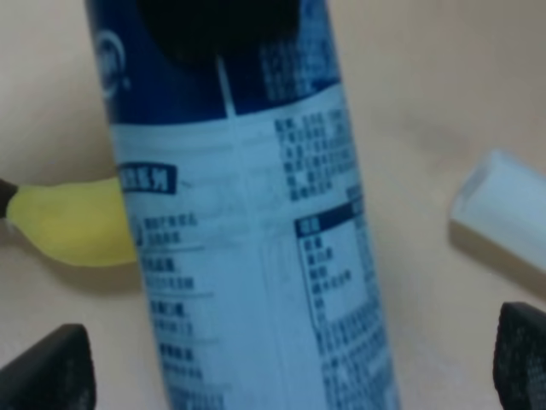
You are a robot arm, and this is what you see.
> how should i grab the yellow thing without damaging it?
gently, with light pressure around its middle
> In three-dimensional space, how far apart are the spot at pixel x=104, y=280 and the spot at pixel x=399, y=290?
16.8 cm
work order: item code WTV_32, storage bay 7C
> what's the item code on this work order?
WTV_32
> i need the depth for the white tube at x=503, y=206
28.8 cm
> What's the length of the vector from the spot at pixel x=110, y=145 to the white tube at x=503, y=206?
22.5 cm
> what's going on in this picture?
a blurry close-up shows a blue and white cylindrical container covered in printed text, lying on a light tan surface with a yellow object with a dark tip on one side, a whitish object on the other, and dark gripper tips at the edges.
